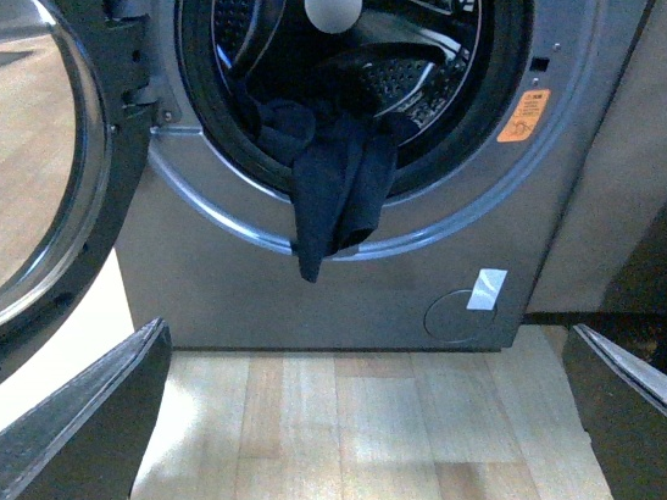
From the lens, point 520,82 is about 55.6 cm away.
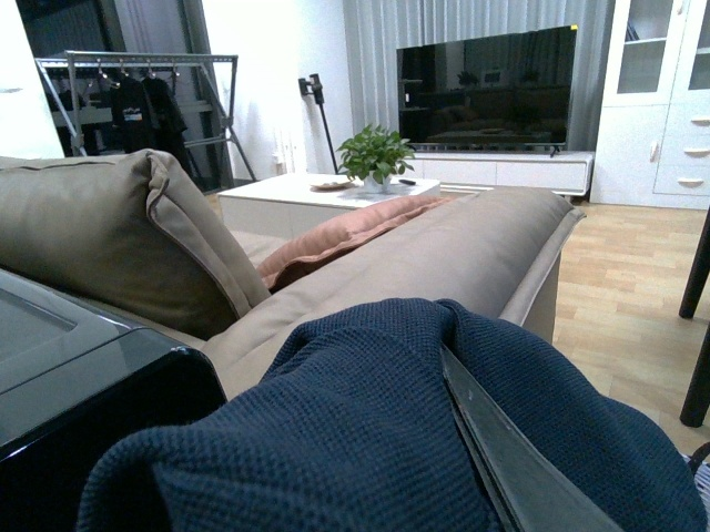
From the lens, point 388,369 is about 7.8 cm away.
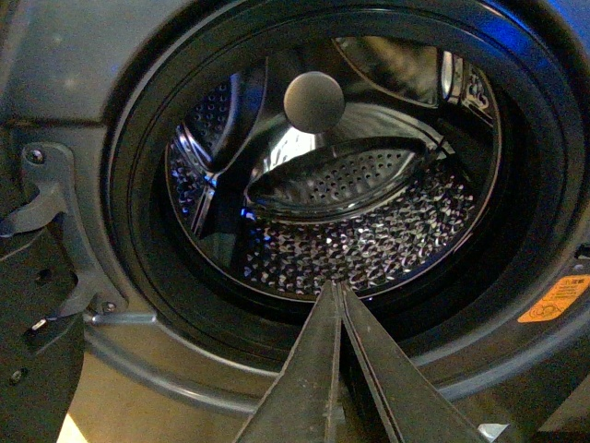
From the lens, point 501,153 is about 33.5 cm away.
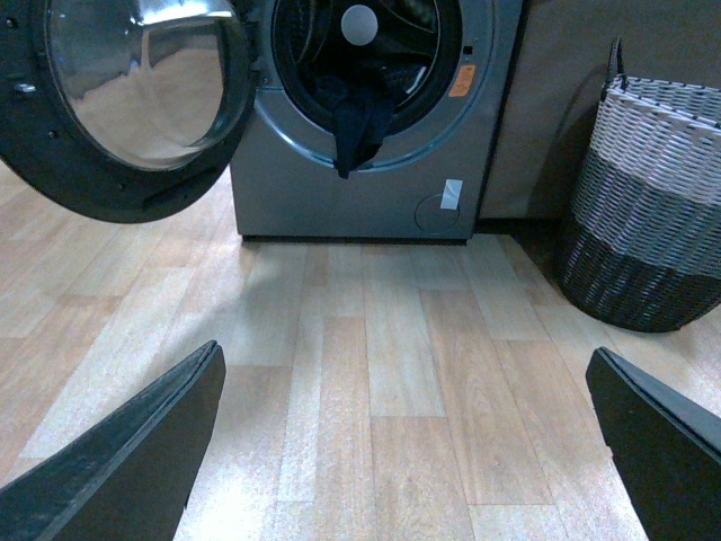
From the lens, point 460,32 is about 90.7 cm away.
